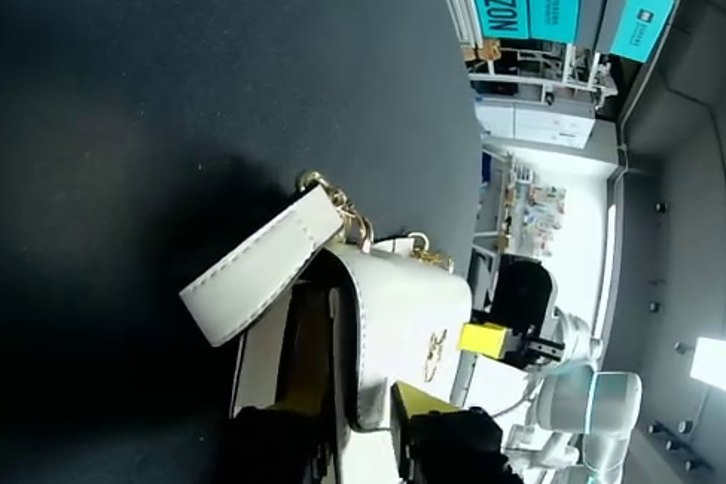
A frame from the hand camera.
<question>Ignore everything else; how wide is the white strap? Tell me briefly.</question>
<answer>About 1.7 cm across.</answer>
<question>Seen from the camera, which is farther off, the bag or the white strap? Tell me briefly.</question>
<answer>Looks like the bag.</answer>
